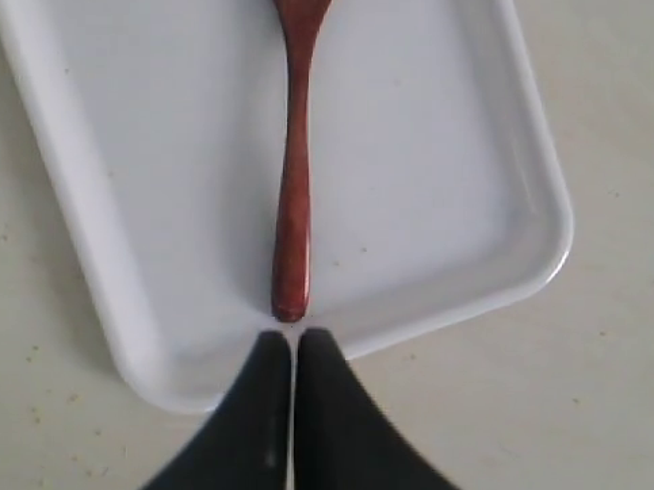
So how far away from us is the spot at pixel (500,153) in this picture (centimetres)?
29.2

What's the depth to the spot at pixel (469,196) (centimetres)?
29.3

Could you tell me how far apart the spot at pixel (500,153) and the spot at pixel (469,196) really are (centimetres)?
2.3

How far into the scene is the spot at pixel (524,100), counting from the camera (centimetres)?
28.3

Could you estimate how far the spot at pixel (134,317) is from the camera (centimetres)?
27.9

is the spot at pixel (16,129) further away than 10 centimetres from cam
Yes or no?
yes

